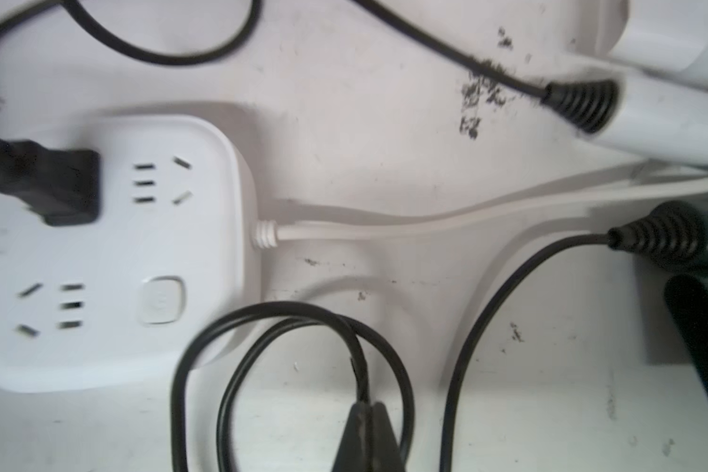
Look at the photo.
State the distance between the gripper fingertips and the black plug near [53, 179].
A. 56.8 cm
B. 26.8 cm
C. 5.9 cm
D. 12.6 cm
-> D.
Tell me how to nudge the arm so it's aiming right at the white power strip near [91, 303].
A. left 10.2 cm, up 1.6 cm
B. right 10.2 cm, up 1.6 cm
-> A.
Is the gripper going to be short of the white power strip even after moving 1.3 cm in the direction it points?
A. Yes
B. No
-> A.
